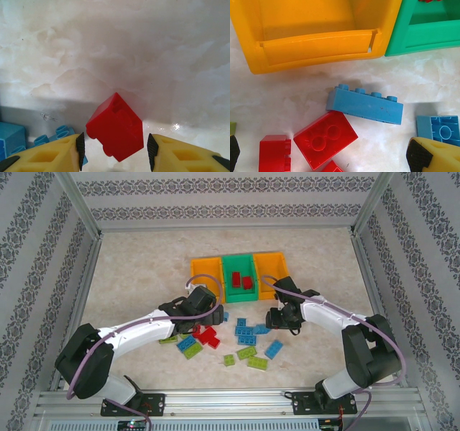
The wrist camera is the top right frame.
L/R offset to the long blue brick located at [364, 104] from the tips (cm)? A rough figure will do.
4 centimeters right.
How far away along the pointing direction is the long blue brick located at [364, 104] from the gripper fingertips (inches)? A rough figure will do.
~2 inches.
